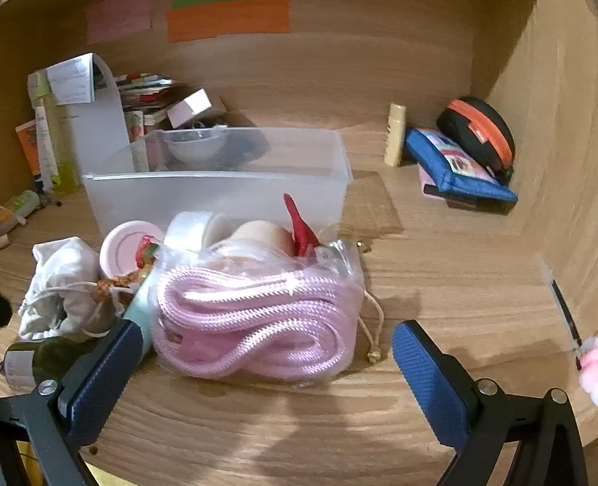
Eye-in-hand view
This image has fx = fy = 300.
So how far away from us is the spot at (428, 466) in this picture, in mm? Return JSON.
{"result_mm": 118}
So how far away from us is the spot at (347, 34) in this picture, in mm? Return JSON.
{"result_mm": 386}
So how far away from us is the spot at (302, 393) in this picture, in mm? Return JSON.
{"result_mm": 161}
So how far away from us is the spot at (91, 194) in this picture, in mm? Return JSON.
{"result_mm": 247}
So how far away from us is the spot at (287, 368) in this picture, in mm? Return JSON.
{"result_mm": 156}
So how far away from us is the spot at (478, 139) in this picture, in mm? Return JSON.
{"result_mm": 320}
